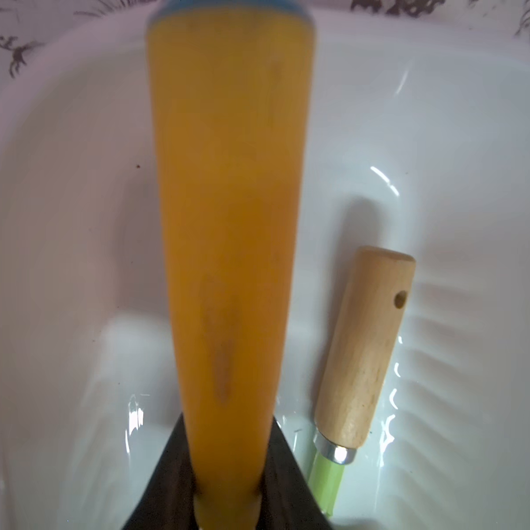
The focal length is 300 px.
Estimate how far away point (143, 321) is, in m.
0.124
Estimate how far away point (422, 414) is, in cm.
14.6
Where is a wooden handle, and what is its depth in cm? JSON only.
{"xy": [376, 297], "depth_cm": 11.1}
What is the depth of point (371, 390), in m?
0.119
